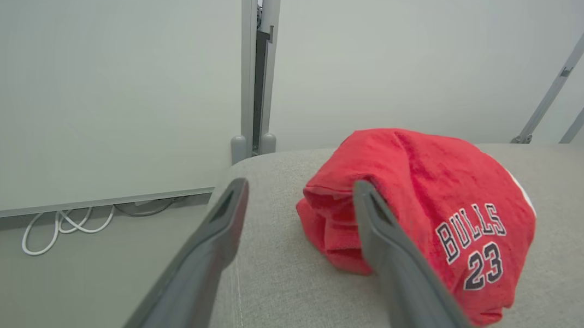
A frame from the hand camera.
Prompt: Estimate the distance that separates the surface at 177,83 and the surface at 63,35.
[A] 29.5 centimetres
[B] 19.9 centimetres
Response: [B]

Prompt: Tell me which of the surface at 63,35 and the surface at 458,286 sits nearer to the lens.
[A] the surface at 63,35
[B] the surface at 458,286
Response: [B]

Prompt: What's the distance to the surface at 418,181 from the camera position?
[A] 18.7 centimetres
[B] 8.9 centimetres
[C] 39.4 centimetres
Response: [A]

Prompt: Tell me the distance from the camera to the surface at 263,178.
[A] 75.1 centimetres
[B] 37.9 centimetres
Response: [B]

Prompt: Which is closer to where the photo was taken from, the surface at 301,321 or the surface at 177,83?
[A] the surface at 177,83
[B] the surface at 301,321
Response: [B]

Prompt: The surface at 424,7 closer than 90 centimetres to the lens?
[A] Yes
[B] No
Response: [A]

